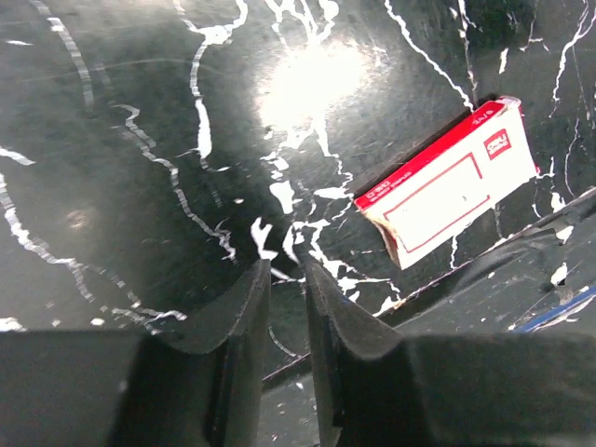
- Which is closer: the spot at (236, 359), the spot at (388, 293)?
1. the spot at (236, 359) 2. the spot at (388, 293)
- 1
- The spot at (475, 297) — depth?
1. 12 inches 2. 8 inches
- 2
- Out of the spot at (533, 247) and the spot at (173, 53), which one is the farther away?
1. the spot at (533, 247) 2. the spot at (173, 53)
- 1
